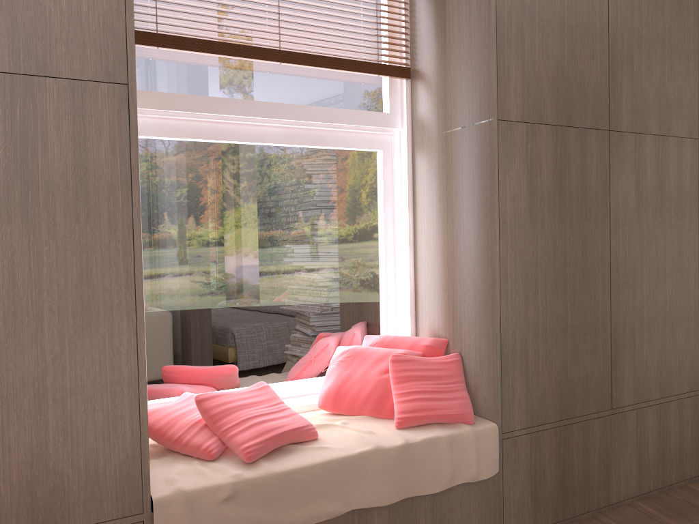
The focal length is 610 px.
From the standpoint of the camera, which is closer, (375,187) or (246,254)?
(246,254)

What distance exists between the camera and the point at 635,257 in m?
2.93

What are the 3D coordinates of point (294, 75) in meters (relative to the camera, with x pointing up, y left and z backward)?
(0.86, 0.25, -2.79)

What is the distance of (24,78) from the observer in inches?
66.9

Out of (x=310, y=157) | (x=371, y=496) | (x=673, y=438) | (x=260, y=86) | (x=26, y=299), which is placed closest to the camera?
(x=26, y=299)

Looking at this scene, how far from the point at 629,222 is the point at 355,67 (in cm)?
150

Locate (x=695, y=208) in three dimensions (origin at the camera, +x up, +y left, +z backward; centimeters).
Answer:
(28, -180, -315)

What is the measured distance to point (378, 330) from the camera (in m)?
3.10

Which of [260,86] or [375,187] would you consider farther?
[375,187]

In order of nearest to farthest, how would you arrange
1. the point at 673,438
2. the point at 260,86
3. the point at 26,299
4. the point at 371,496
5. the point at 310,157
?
1. the point at 26,299
2. the point at 371,496
3. the point at 260,86
4. the point at 310,157
5. the point at 673,438

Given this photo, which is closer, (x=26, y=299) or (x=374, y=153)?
(x=26, y=299)

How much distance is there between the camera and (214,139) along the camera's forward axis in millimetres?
2663

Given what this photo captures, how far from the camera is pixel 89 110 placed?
1.78 m

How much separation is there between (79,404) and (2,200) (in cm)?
62

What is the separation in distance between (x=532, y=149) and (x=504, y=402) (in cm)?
109

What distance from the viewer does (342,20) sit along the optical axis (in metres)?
2.90

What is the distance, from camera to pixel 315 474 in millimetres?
2135

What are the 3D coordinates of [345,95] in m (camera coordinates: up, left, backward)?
(0.80, 0.02, -2.91)

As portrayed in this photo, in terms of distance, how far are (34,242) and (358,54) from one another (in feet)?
5.94

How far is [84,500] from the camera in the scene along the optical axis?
1.80 m

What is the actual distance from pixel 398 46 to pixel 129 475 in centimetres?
229

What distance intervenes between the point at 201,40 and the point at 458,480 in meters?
2.08

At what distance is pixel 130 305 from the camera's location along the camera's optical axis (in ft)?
6.06
